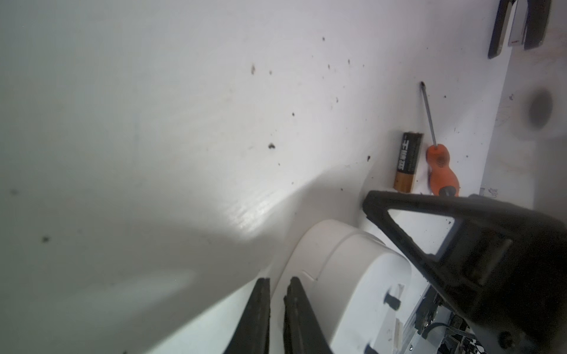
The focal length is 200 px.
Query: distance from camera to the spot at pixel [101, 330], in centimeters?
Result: about 6.5 centimeters
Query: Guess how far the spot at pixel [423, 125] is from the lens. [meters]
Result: about 0.193 meters
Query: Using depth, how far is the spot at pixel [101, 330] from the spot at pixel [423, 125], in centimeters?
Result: about 25.3 centimeters
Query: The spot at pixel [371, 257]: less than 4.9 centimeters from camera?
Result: no
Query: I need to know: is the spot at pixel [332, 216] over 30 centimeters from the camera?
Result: no
